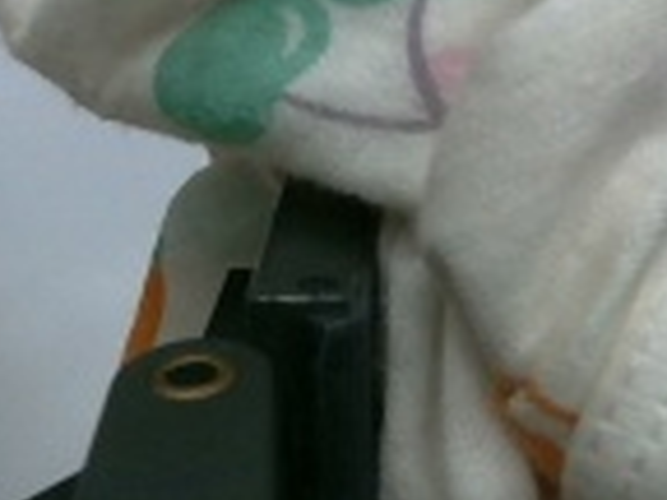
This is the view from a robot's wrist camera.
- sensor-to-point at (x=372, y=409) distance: 0.08 metres.
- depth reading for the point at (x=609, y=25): 0.07 metres.
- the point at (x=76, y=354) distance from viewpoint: 0.29 metres.
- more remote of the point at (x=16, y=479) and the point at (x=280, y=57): The point at (x=16, y=479).
